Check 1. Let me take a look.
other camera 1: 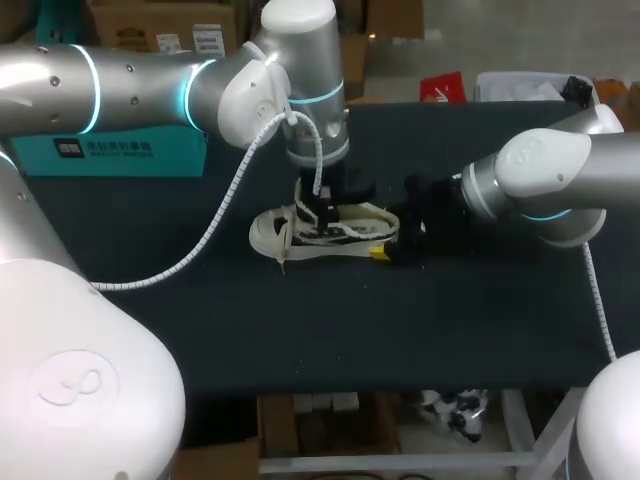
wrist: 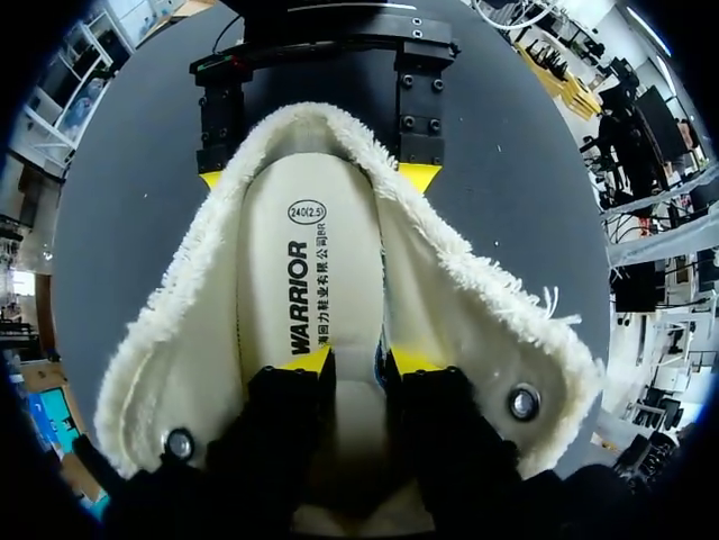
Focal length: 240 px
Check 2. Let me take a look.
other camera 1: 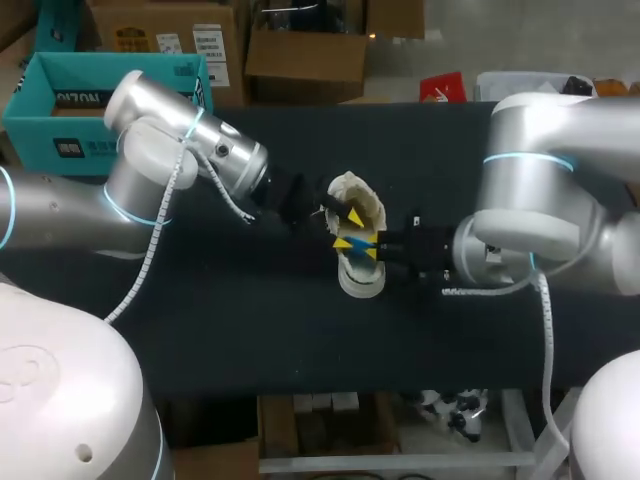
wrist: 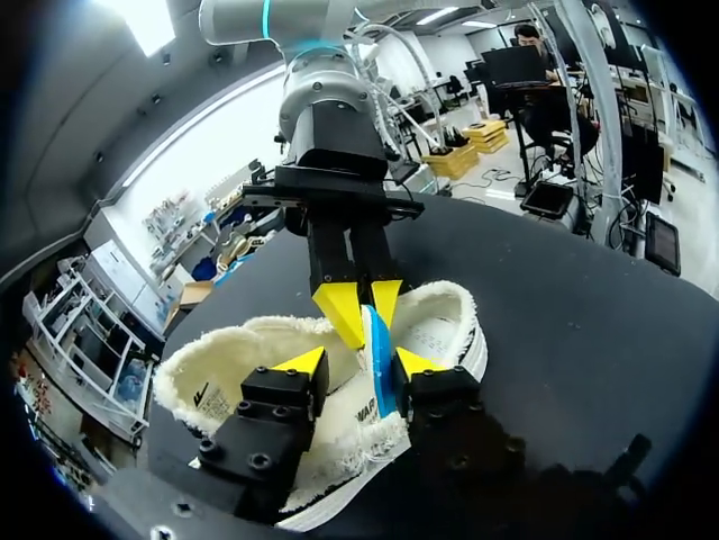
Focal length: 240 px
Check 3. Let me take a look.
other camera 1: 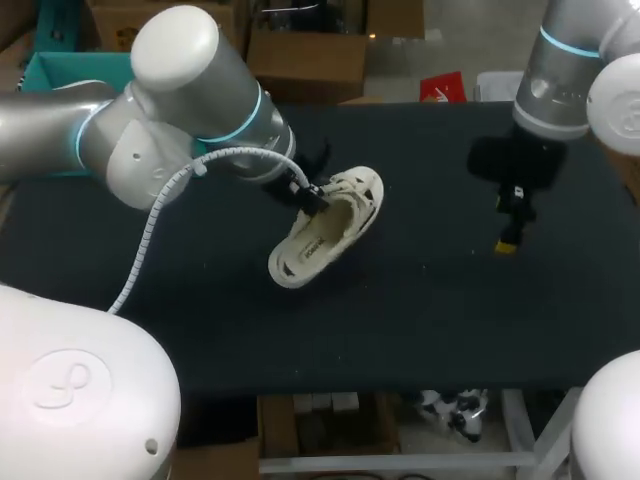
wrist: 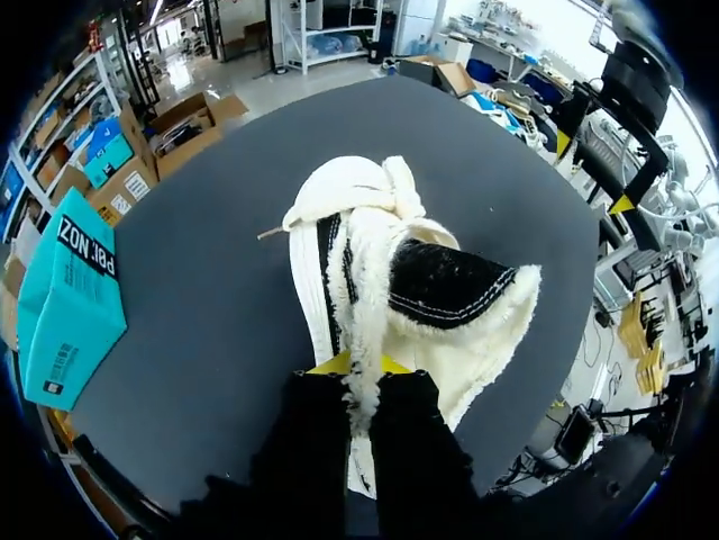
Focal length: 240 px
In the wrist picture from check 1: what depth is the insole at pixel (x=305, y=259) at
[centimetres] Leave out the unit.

10.4

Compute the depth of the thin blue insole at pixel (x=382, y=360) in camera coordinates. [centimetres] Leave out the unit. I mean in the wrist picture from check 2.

10.2

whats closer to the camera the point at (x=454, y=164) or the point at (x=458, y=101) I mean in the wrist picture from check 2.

point at (x=454, y=164)

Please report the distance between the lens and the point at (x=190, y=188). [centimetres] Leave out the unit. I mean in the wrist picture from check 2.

341.5

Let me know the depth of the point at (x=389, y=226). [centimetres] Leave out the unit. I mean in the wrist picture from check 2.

32.9

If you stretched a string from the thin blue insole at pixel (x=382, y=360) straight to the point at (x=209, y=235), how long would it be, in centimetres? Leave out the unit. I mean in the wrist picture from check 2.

442.2

